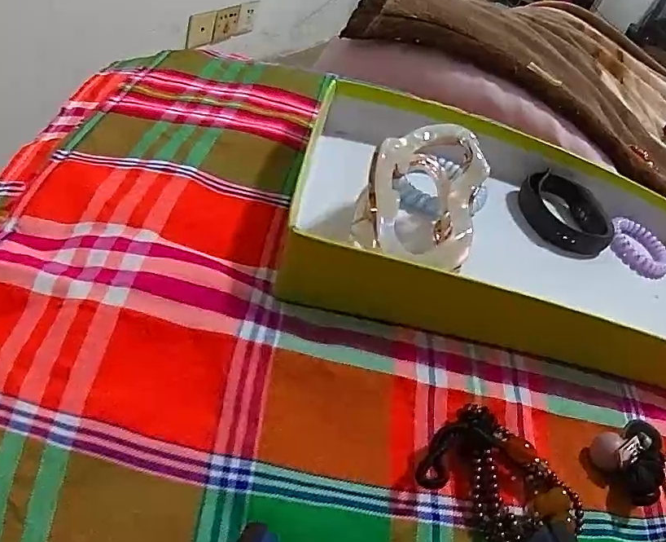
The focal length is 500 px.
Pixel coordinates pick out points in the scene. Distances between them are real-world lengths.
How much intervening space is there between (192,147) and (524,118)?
35.9 centimetres

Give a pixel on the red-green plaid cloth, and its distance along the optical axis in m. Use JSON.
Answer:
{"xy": [103, 346], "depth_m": 0.154}

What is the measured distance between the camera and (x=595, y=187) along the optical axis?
29.7cm

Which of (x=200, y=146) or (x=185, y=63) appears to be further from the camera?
(x=185, y=63)

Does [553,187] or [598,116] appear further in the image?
[598,116]

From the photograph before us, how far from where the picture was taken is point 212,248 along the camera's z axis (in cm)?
19.9

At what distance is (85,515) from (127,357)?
0.174ft

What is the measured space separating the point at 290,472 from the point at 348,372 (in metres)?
0.04

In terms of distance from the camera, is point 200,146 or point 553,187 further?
point 553,187

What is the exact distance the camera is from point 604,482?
158 mm

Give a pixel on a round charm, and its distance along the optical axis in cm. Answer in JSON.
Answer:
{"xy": [628, 456], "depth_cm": 15.6}

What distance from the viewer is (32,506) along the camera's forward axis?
0.11 meters

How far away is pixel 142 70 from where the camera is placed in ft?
1.00

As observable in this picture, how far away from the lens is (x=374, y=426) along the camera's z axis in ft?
0.52

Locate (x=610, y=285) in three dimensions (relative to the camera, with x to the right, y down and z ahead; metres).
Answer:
(0.151, 0.002, 0.248)

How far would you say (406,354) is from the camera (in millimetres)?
182

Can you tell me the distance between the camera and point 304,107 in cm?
30.9

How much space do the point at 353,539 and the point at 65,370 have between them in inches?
4.19

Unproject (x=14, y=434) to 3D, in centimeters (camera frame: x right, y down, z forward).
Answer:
(-10.0, 4.2, 12.6)
